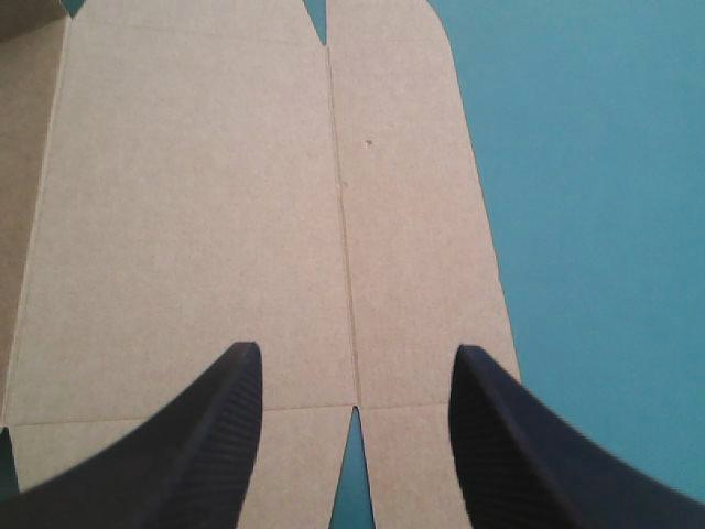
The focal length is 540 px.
the flat brown box at 198,220 lateral displacement relative to the gripper: left by 4.0 inches
forward end effector travel left to the flat brown box at 198,220: 9.1 inches
gap fingertips the narrow notch at 353,452: 8.1 inches
